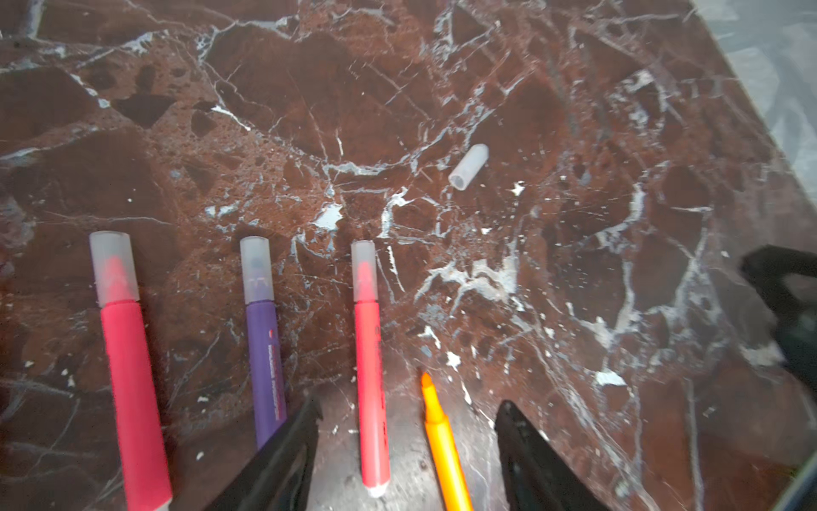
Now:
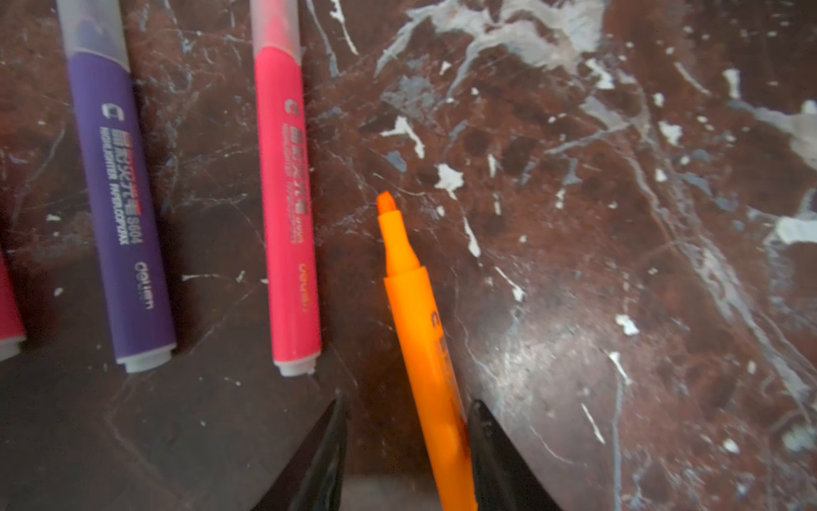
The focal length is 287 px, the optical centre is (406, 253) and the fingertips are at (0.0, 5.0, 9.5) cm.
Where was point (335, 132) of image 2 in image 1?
[393, 334]
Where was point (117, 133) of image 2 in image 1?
[274, 346]
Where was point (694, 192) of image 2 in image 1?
[562, 361]
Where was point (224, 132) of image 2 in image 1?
[328, 336]
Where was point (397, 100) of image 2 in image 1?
[425, 316]
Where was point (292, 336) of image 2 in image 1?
[380, 470]
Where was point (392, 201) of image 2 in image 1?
[430, 379]
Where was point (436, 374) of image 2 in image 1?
[459, 483]
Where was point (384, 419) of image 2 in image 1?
out of view
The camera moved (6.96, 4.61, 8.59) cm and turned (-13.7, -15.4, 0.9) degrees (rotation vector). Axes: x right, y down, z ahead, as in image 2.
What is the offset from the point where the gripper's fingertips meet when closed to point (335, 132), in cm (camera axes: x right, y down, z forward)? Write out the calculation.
In image 1: (393, 334)
Lens distortion: small
With the camera's turn undone = (393, 334) rotated by (13.7, 15.4, -0.9) degrees = (471, 264)
Parallax in x = 471 - 335 = 136 px
Pixels from centre = 471 - 406 = 65 px
Depth = (focal length * move right - pixels from centre * move ahead) / parallax = (287 * 6.96 - 65 * 8.59) / 136 = (1997.52 - 558.35) / 136 = 1439.17 / 136 = 10.6 cm
Right of the camera ≈ -2.6 cm
Down from the camera ≈ -4.2 cm
Offset = (right, down, depth) - fingertips = (-2.6, -4.2, 10.6) - (0.0, 5.0, 9.5) = (-2.6, -9.2, 1.1) cm
Between the fingers? no
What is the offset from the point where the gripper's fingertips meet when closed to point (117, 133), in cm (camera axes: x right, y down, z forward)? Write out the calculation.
In image 1: (274, 346)
Lens distortion: small
With the camera's turn undone = (274, 346) rotated by (13.7, 15.4, -0.9) degrees = (364, 271)
Parallax in x = 364 - 117 = 247 px
Pixels from centre = 364 - 406 = -42 px
Depth = (focal length * move right - pixels from centre * move ahead) / parallax = (287 * 6.96 - (-42) * 8.59) / 247 = (1997.52 - (-360.78)) / 247 = 2358.3 / 247 = 9.5 cm
Right of the camera ≈ -9.6 cm
Down from the camera ≈ -3.8 cm
Offset = (right, down, depth) - fingertips = (-9.6, -3.8, 9.5) - (0.0, 5.0, 9.5) = (-9.6, -8.8, 0.0) cm
Between the fingers? no
